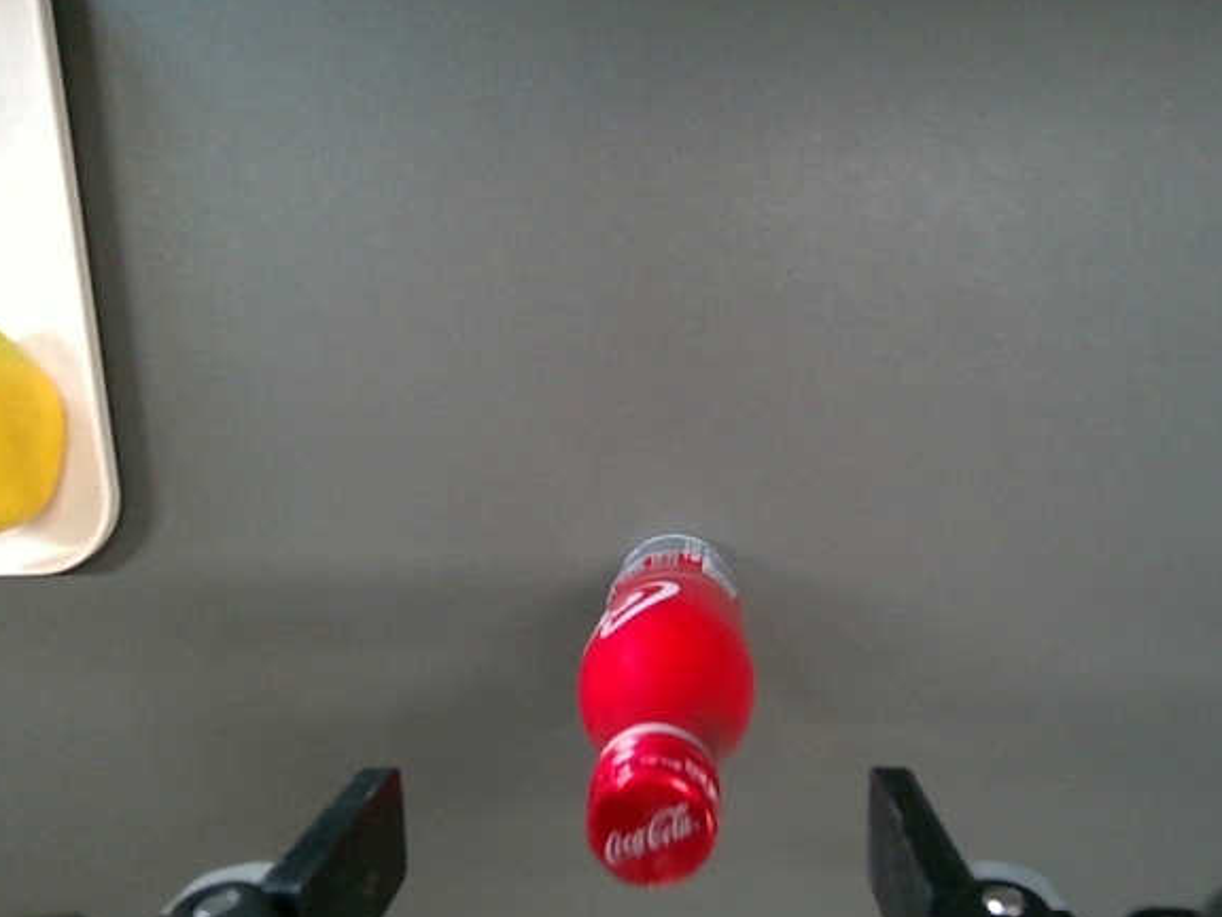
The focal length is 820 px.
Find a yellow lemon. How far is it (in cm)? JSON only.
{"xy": [24, 398], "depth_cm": 31.1}
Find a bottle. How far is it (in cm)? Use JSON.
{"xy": [665, 673], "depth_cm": 20.2}
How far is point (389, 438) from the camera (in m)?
0.333
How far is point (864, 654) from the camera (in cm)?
34.4
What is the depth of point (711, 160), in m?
0.315
